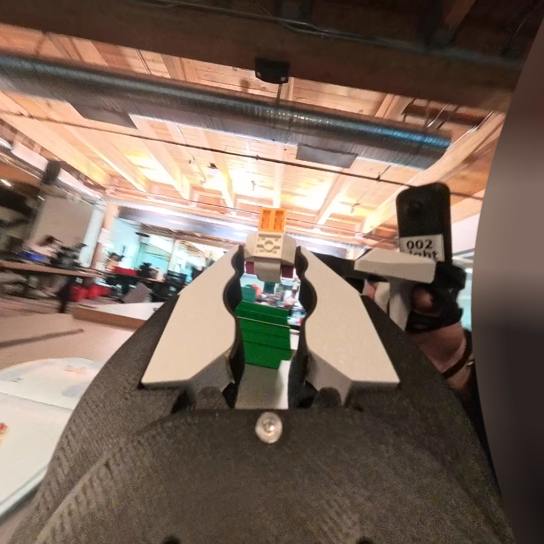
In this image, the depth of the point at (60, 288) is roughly 4.62 m.
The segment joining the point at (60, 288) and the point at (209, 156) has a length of 4.01 m.
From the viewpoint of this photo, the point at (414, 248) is 0.24 m away.
